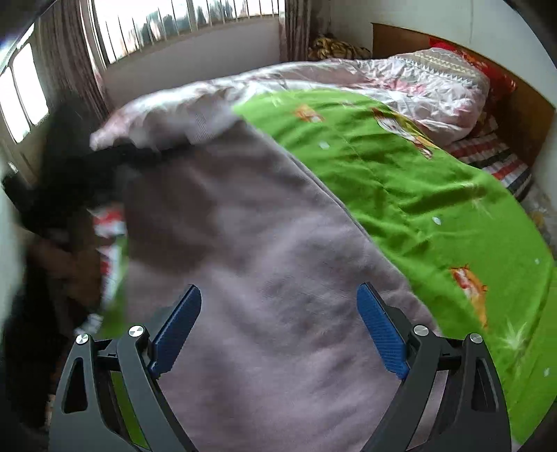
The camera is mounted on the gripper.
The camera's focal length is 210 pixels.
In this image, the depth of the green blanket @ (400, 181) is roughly 19.3 cm.
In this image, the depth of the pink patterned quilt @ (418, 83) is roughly 68.0 cm.
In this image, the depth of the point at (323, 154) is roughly 20.9 cm.
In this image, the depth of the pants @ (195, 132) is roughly 20.1 cm.
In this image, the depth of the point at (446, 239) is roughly 15.2 cm.
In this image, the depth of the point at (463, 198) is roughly 17.8 cm.
